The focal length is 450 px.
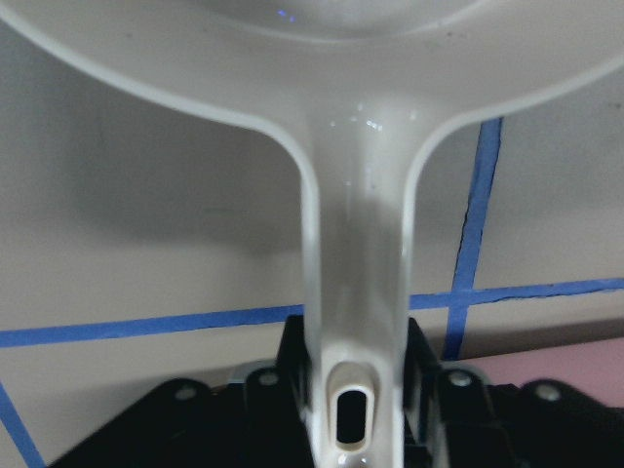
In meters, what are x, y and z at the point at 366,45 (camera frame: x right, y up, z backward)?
(0.017, 0.064, -0.155)

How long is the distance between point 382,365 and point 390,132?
7.0 centimetres

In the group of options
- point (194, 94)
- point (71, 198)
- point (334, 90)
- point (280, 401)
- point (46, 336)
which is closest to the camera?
point (280, 401)

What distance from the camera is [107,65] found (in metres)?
0.112

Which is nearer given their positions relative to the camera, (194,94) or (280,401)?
(280,401)

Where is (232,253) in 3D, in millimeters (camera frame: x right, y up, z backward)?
(-36, -9, -196)

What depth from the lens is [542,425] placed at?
0.298ft

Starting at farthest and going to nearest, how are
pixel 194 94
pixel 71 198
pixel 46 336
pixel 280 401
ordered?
pixel 46 336, pixel 71 198, pixel 194 94, pixel 280 401

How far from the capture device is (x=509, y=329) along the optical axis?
0.771 ft

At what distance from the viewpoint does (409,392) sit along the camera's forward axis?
0.121m

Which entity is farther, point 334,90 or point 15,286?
point 15,286

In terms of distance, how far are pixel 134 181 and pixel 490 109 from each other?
131 mm

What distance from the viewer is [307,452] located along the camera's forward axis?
0.080 metres

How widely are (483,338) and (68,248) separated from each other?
201mm

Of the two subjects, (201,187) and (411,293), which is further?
(411,293)

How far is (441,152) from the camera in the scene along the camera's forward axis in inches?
7.36

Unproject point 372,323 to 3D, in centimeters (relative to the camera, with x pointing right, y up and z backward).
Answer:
(1.7, -2.8, -13.8)

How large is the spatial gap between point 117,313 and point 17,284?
4.2cm

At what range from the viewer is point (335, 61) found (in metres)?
0.151

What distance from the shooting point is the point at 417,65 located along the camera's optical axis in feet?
0.477

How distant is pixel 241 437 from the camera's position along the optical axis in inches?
3.55

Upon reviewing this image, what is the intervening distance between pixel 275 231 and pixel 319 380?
78 mm

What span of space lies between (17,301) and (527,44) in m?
0.221
